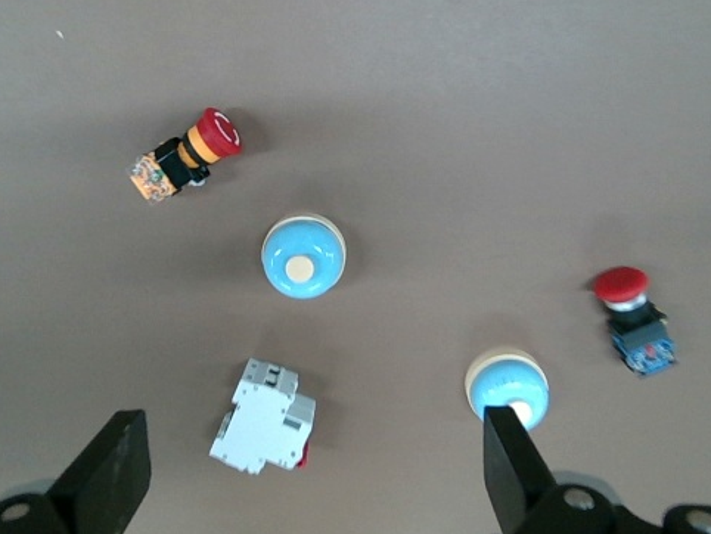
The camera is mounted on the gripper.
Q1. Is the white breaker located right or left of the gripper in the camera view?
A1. left

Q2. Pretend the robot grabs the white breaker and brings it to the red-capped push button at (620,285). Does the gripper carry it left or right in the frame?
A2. right

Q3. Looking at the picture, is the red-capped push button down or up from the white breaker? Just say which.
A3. up

